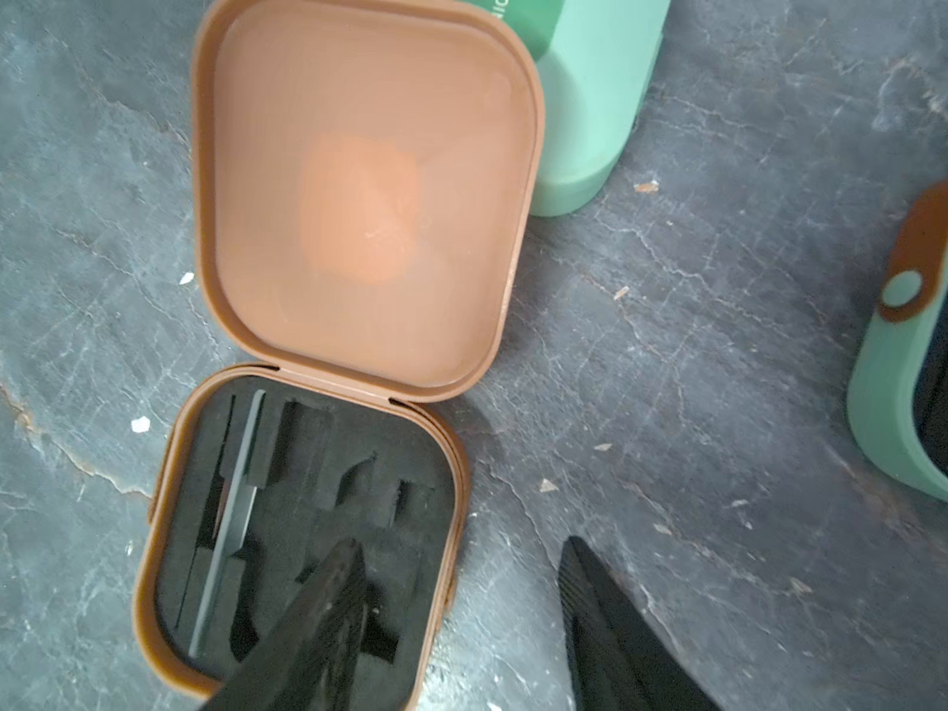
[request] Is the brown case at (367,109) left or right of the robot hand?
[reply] left
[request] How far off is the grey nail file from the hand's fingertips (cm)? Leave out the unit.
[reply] 9.5
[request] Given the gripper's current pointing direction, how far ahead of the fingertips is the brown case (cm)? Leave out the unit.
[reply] 7.8
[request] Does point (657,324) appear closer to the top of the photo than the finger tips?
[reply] yes
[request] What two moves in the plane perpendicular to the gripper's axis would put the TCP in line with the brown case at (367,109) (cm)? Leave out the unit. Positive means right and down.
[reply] -3.1, -9.4
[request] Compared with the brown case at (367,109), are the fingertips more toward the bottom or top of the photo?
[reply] bottom
